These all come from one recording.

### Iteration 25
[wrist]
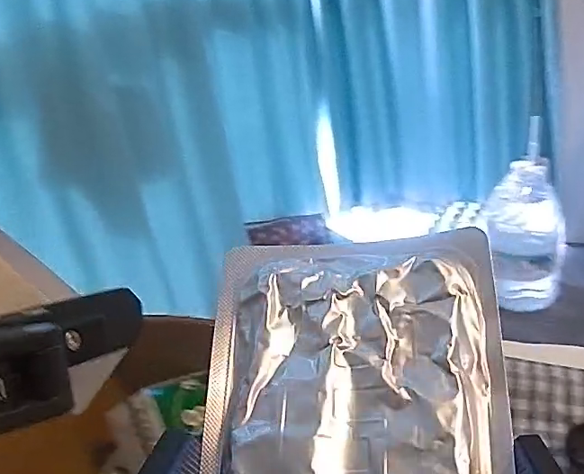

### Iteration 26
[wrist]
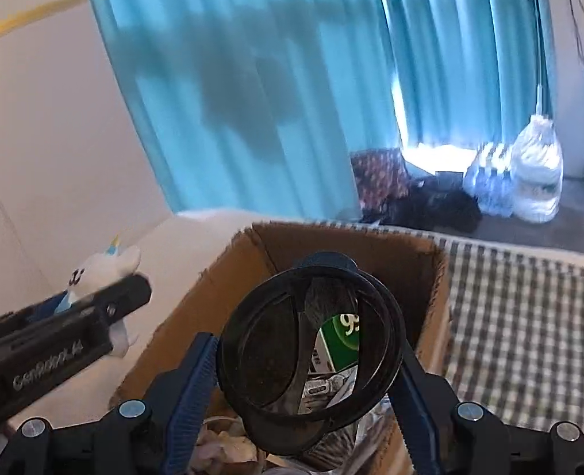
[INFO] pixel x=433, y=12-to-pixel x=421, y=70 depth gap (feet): 0.8
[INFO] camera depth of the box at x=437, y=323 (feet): 0.8
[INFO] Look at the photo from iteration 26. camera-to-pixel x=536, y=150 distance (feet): 3.7
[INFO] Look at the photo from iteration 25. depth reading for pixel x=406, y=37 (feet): 6.4
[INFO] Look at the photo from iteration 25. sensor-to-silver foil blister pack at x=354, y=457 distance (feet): 0.3
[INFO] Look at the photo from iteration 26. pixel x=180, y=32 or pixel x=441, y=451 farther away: pixel x=180, y=32
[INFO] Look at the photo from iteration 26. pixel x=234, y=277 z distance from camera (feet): 1.2
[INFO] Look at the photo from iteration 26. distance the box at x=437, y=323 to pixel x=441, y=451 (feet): 0.6
